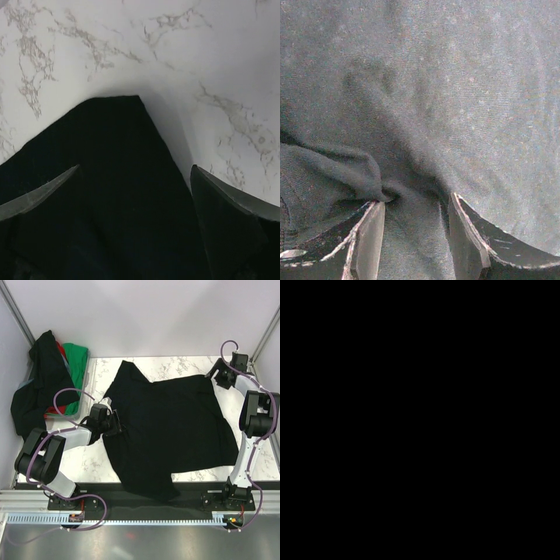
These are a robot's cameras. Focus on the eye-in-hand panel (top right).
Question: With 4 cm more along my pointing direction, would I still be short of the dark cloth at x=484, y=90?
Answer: Yes.

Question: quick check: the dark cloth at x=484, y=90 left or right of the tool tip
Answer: Right.

